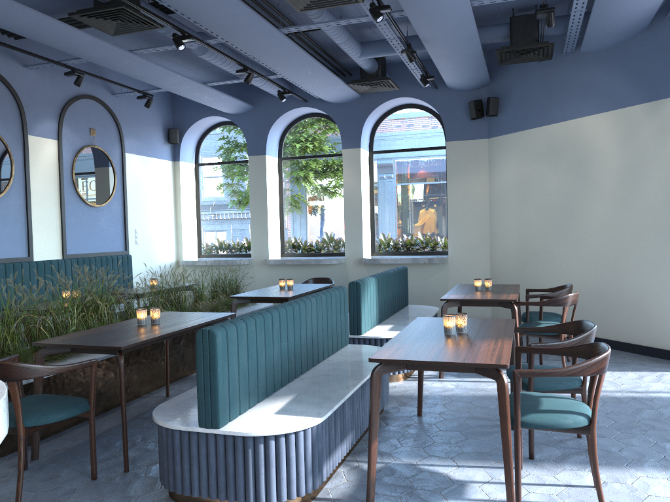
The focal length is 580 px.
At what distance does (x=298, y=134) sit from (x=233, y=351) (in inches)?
282

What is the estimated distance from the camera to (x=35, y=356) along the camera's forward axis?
3.71 meters

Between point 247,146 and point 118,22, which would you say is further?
point 247,146

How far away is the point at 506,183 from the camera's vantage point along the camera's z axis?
7991 millimetres

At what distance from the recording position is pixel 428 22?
554 cm

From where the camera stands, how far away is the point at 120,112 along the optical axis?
8.63 m

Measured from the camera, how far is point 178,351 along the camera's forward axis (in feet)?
18.5

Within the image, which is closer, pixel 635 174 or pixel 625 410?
pixel 625 410

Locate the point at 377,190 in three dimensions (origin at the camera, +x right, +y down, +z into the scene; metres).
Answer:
(0.68, -0.97, 9.33)

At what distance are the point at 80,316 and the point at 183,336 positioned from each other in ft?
3.32

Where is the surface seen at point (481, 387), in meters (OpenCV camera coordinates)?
(1.30, 1.21, 5.14)

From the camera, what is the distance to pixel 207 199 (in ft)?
33.8

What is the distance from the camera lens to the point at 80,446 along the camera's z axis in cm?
395

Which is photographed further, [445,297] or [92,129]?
[92,129]

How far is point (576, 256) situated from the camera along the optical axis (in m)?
6.98

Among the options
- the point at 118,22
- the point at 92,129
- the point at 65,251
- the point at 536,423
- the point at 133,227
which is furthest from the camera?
the point at 133,227

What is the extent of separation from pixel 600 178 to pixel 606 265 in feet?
3.27

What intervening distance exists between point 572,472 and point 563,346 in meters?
0.72

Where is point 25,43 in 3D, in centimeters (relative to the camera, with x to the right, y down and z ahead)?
(-373, -251, 701)

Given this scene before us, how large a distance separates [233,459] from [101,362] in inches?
86.9

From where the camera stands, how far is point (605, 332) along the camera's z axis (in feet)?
21.8

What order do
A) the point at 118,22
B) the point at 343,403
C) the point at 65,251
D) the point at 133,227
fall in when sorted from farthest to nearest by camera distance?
the point at 133,227, the point at 65,251, the point at 118,22, the point at 343,403

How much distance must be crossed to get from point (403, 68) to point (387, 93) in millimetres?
430
